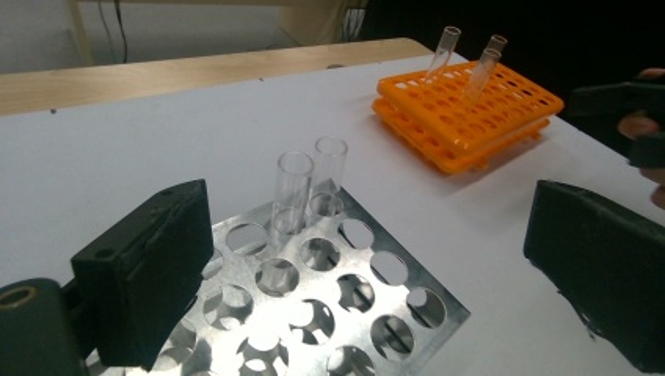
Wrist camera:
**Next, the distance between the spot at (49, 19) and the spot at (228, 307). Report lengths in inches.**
88.7 in.

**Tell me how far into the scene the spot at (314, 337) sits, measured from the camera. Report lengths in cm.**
13.3 cm.

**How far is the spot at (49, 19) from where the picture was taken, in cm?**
168.5 cm.

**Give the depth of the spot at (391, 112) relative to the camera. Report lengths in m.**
0.371 m.

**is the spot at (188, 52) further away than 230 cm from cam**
No.

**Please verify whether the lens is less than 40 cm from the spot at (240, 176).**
Yes.

